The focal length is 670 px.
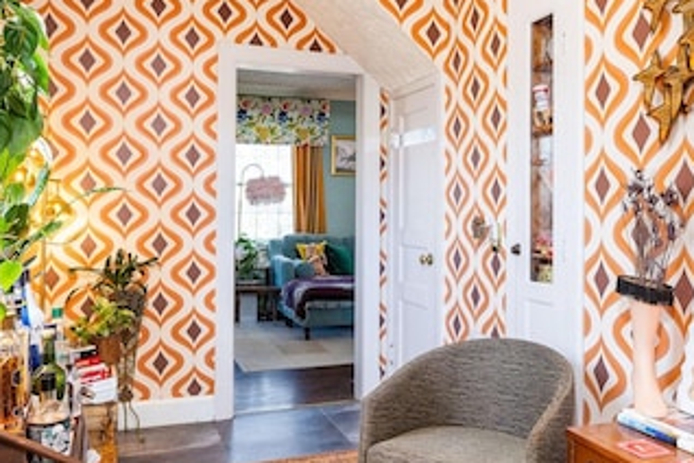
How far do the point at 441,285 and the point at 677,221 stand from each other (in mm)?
1809

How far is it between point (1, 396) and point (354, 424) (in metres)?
2.63

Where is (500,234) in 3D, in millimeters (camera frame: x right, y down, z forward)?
(746, 14, 3183)

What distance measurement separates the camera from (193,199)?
425cm

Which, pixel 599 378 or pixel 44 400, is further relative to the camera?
pixel 599 378

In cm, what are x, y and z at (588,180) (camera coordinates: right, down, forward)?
(95, -20, 258)

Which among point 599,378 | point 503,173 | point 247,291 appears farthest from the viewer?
point 247,291

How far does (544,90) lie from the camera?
9.43 ft

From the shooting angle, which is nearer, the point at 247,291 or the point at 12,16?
the point at 12,16

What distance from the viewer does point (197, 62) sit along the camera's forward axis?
4.23m

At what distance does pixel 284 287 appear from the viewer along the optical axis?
762cm

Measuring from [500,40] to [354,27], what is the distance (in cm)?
117

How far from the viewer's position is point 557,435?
6.90 ft

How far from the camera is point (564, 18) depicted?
2.70 m

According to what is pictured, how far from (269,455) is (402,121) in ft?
7.13

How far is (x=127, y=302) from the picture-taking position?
382 centimetres

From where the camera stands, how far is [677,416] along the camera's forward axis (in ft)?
6.34

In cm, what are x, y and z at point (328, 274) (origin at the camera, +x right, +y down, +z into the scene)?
(-20, 50, 798)

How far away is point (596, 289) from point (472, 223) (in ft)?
3.22

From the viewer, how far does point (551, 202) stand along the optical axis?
9.28ft

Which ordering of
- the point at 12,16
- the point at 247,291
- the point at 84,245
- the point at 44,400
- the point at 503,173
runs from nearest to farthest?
the point at 12,16 < the point at 44,400 < the point at 503,173 < the point at 84,245 < the point at 247,291

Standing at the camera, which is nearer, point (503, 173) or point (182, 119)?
point (503, 173)

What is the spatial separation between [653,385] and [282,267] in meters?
6.06
